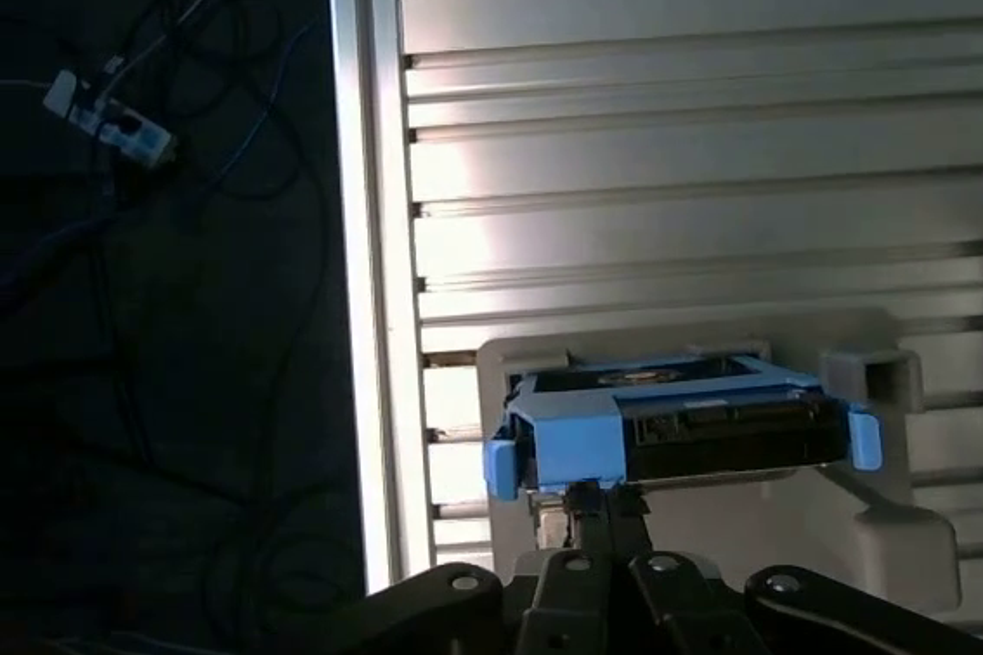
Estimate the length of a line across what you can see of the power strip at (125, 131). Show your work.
Real size ≈ 23.1 cm
Endpoints: (52, 86), (171, 159)
Apparent size = √((171 − 52)² + (159 − 86)²) = 140 px
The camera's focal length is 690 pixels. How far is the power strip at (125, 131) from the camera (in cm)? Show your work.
Depth = focal length × real size ÷ apparent size = 690 × 23.1 ÷ 140 = 113.9 cm
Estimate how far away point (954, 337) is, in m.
0.358
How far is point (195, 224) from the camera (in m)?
1.172
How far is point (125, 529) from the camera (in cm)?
116.3
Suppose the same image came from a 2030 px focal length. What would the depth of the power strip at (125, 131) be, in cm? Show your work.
Depth = focal length × real size ÷ apparent size = 2030 × 23.1 ÷ 140 = 334.9 cm
